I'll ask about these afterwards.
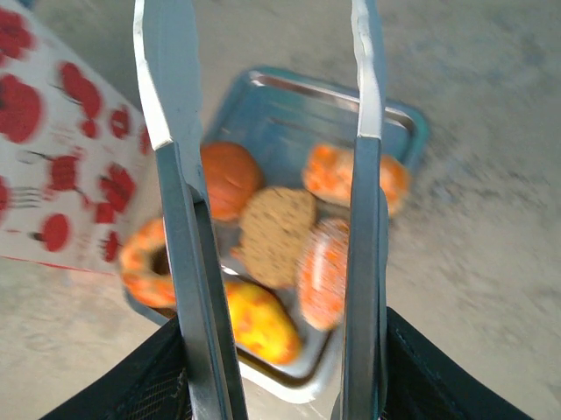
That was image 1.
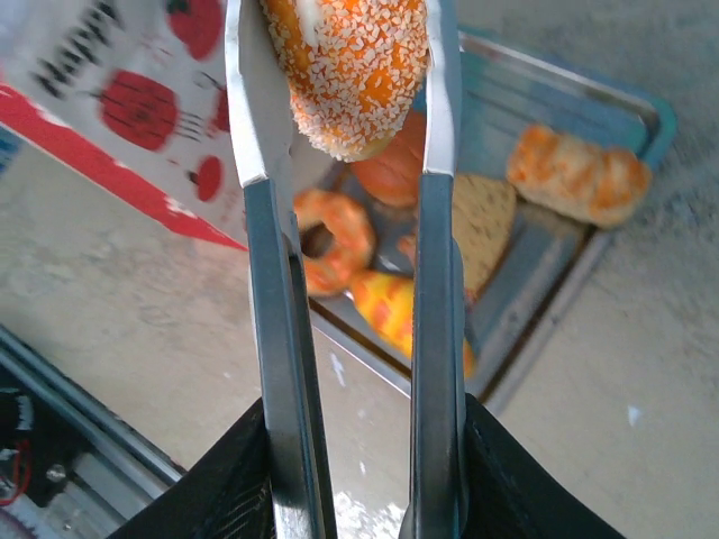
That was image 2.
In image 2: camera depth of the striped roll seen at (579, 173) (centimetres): 35.1
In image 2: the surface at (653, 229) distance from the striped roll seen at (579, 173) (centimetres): 9.1
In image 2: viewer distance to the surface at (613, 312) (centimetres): 36.4
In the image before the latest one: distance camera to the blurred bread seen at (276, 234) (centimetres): 37.5
